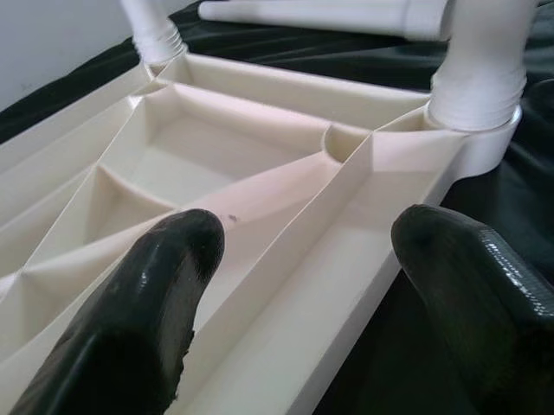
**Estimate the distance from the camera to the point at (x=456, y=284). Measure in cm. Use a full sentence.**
Looking through the camera, the point at (x=456, y=284) is about 7.2 cm away.

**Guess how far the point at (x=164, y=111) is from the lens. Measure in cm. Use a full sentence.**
The camera is separated from the point at (x=164, y=111) by 35.0 cm.

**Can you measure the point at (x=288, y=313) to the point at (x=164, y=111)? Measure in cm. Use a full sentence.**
From the point at (x=288, y=313) to the point at (x=164, y=111) it is 25.2 cm.

